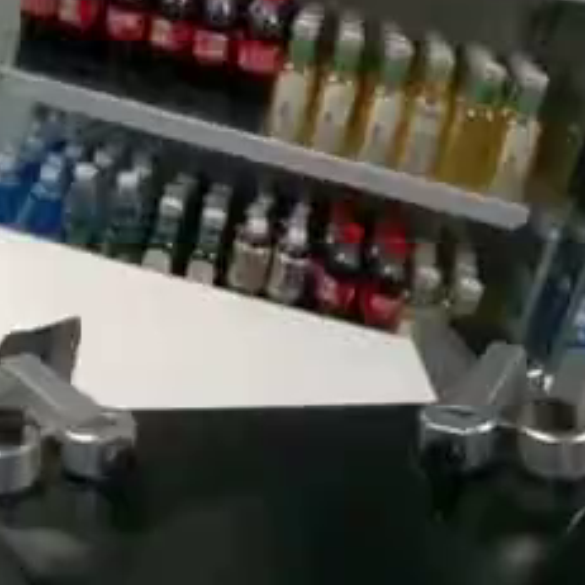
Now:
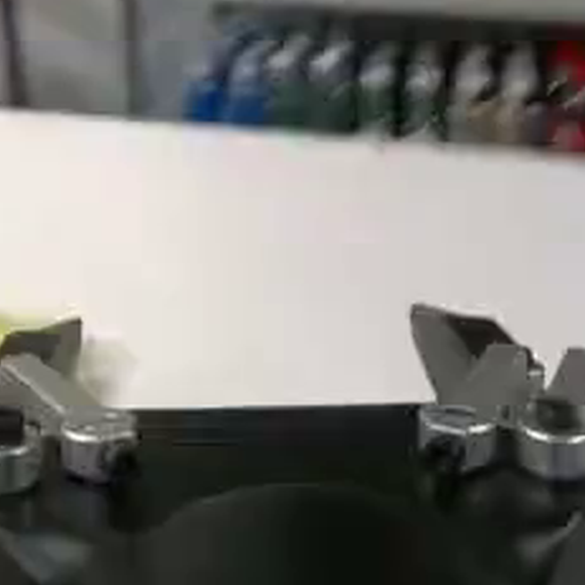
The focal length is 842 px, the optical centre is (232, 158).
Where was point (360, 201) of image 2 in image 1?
[122, 316]
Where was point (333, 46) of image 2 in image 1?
[136, 168]
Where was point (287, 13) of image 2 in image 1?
[99, 129]
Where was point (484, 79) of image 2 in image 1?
[269, 224]
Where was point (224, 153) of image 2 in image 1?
[8, 251]
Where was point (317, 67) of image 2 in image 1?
[120, 183]
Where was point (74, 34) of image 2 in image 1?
out of view
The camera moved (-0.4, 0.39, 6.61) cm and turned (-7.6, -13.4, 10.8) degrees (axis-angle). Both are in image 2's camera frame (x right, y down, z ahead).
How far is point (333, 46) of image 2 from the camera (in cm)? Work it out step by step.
In image 1: (136, 168)
Lens distortion: small
With the camera's turn undone = (136, 168) rotated by (7.6, 13.4, -10.8) degrees = (326, 55)
Shift in y = 55 − 46 = 9 px, too small to triangulate
Depth by eye ≈ 139.5 cm
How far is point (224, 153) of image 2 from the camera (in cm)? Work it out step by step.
In image 1: (8, 251)
Lens distortion: small
With the camera's turn undone = (8, 251) rotated by (7.6, 13.4, -10.8) degrees = (220, 158)
Shift in y = 158 − 153 = 5 px, too small to triangulate
Depth by eye ≈ 55.7 cm
